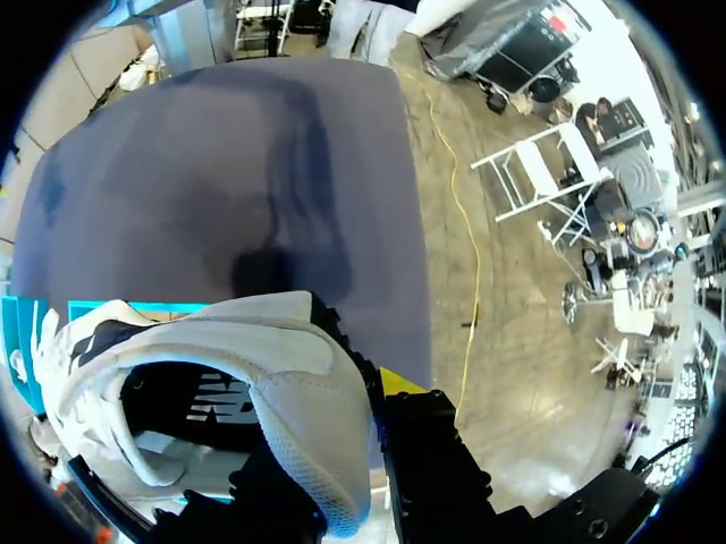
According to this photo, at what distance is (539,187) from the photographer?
1.044m

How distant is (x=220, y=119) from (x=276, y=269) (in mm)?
360

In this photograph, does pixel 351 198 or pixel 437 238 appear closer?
pixel 351 198

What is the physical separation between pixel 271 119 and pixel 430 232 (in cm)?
107.9

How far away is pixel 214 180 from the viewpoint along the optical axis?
0.348 meters

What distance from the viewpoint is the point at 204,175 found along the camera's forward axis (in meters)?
0.344

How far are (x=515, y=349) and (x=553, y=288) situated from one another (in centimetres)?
69.7

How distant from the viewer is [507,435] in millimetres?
1306

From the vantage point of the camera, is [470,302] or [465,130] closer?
[470,302]

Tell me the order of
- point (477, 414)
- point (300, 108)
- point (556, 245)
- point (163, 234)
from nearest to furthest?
point (163, 234), point (300, 108), point (477, 414), point (556, 245)

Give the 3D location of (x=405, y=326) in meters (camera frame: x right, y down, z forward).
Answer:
(0.075, 0.085, 0.398)

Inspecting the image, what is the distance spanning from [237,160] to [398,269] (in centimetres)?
35.8

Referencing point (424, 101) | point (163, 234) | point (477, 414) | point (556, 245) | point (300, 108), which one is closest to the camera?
point (163, 234)

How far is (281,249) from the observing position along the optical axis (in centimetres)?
36.5

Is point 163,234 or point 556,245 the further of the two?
point 556,245

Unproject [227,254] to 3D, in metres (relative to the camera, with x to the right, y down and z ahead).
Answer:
(-0.216, -0.037, 0.343)

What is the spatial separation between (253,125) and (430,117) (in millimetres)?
1568

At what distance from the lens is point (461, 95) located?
5.267ft

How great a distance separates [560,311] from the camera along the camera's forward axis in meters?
1.557

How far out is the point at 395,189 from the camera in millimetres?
427

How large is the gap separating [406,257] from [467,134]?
1727 mm

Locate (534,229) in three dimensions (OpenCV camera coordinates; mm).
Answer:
(1411, -389, 1552)

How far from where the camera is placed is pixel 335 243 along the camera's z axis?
387 millimetres
